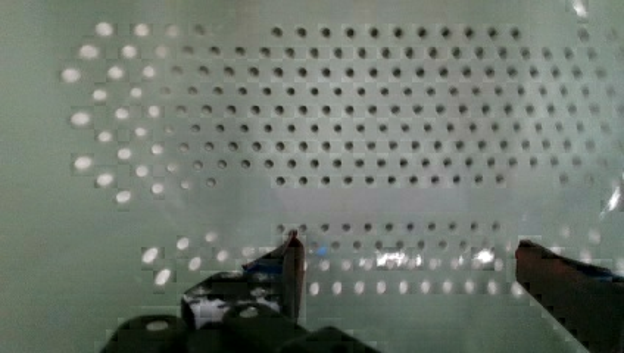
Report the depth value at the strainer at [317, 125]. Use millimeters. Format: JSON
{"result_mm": 197}

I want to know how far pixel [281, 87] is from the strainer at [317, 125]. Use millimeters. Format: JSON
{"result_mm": 22}

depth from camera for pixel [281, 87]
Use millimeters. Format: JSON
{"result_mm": 195}

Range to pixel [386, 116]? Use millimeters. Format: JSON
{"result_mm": 197}

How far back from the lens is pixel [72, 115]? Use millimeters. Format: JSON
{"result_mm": 192}

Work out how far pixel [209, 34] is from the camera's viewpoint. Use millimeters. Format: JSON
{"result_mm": 194}

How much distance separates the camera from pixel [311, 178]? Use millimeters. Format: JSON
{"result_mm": 195}

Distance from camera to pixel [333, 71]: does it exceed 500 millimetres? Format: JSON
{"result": false}

